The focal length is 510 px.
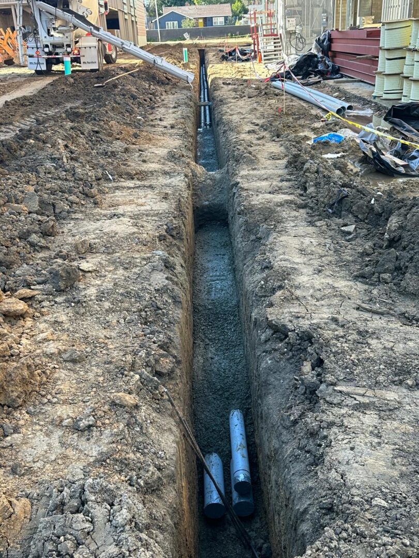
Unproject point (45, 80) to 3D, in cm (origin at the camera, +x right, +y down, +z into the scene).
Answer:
(-619, -749, 1922)

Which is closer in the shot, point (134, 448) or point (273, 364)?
point (134, 448)

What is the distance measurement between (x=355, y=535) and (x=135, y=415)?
1.67m

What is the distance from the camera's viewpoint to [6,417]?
3.53m

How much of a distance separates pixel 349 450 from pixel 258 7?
34.6m

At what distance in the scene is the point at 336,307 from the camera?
475 cm

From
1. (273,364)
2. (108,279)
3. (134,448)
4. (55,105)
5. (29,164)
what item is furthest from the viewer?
(55,105)

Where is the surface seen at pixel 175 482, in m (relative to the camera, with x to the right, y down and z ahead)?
(-0.24, 1.40, 3.52)

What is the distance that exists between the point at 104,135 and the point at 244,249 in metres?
5.25

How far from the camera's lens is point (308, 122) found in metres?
11.8

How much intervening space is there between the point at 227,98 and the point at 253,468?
1257 centimetres

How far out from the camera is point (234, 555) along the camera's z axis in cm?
421

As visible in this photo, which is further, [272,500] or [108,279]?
[108,279]

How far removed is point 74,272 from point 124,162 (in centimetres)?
468

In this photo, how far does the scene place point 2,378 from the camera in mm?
3553

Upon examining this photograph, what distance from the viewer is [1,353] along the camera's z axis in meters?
3.97

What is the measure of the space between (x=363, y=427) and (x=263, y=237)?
3578 millimetres

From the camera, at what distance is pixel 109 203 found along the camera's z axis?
24.9 ft

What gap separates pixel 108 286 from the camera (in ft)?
17.2

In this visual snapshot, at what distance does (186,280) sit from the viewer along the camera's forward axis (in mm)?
6293

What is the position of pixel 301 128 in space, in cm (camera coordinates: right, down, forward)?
(201, -329, 1118)

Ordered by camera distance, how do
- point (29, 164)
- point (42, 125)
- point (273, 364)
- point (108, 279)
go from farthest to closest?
point (42, 125)
point (29, 164)
point (108, 279)
point (273, 364)

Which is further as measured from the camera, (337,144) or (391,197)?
(337,144)
